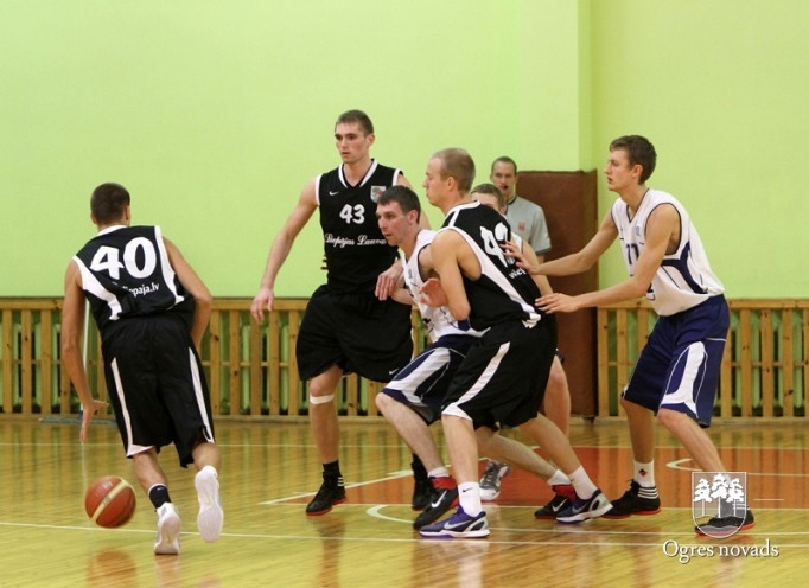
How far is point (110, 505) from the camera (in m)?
13.312
